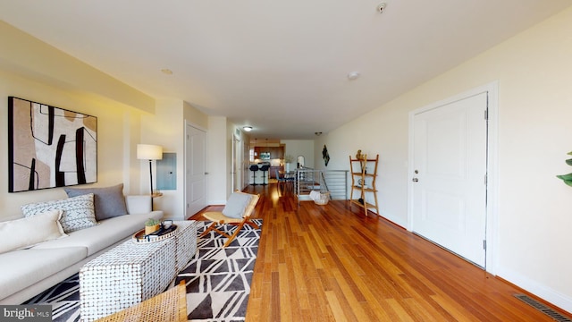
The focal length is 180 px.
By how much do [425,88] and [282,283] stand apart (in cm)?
340

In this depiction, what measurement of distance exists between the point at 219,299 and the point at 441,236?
303 cm

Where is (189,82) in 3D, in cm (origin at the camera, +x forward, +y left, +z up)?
(284, 149, 121)

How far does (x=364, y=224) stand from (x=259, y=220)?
208 cm

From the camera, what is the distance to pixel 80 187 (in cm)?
269

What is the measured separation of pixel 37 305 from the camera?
136cm

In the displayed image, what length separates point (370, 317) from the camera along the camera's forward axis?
147cm

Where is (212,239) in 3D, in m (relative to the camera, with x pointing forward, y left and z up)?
(2.87, 1.16, -1.23)

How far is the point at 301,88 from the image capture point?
3.05m

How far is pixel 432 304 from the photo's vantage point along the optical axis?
1.61 metres

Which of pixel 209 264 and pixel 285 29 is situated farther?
pixel 209 264

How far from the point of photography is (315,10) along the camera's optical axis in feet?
4.89

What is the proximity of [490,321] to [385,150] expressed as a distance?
2.95m

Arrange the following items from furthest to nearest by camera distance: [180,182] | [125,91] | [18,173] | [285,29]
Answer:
[180,182]
[125,91]
[18,173]
[285,29]

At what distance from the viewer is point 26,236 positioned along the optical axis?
1.74m

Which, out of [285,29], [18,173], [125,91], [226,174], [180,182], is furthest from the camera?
[226,174]

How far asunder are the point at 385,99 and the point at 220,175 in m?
4.37

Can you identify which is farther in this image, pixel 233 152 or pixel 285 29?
pixel 233 152

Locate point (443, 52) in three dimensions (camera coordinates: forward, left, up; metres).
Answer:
(2.05, -1.77, 1.22)

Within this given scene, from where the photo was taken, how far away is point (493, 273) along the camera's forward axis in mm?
2014

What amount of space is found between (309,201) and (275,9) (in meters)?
4.79

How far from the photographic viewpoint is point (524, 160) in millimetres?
1779
